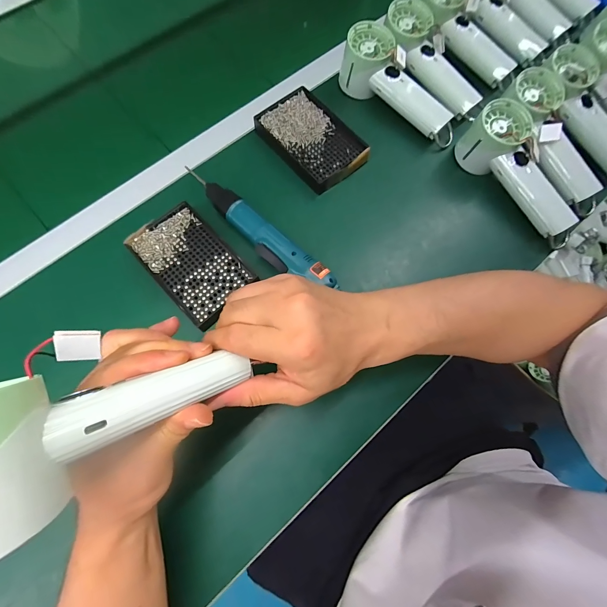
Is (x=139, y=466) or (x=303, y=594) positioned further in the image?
(x=303, y=594)

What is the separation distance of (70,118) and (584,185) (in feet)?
2.337

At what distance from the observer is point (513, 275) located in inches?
11.38

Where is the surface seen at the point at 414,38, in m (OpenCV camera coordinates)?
(0.151, -0.363, 0.411)

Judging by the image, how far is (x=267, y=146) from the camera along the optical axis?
41.5cm

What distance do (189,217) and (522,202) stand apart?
16.20 inches

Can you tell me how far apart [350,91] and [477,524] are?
0.542 meters

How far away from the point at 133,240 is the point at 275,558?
49.8 centimetres

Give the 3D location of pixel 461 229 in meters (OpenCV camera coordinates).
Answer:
(0.206, -0.097, 0.392)

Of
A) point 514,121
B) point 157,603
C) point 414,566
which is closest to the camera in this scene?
point 157,603

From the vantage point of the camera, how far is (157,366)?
179 millimetres

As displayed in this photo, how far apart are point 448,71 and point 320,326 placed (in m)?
0.441

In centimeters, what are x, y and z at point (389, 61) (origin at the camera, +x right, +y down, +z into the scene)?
(11.3, -32.0, 39.7)

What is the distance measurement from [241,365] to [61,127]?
498 millimetres

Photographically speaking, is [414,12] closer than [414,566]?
No

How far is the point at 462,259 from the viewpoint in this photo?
376 millimetres

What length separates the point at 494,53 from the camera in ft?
1.461

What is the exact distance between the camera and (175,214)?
0.364 m

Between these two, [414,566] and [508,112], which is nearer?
[414,566]

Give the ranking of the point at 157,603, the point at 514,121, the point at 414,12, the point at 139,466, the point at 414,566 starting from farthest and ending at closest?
1. the point at 414,12
2. the point at 514,121
3. the point at 414,566
4. the point at 157,603
5. the point at 139,466

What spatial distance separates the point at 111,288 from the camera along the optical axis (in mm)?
392

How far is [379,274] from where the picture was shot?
0.378 meters

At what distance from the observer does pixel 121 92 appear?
1.519ft
